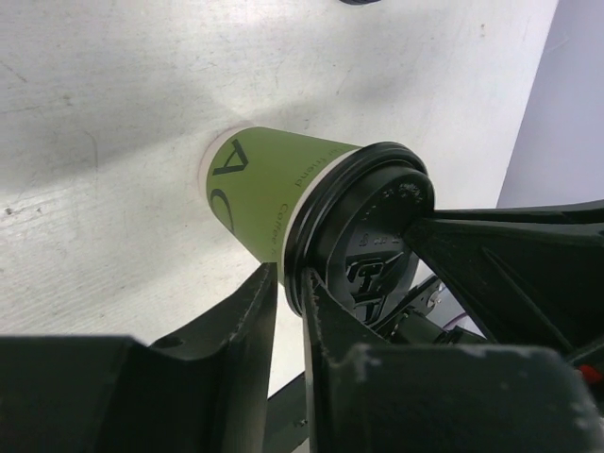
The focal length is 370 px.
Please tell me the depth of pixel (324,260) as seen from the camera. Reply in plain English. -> About 14.4cm from the camera.
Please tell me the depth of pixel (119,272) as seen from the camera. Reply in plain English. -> About 21.5cm from the camera.
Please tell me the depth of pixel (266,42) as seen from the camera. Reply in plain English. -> About 21.6cm from the camera.
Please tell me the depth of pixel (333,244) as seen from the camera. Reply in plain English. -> About 14.2cm from the camera.
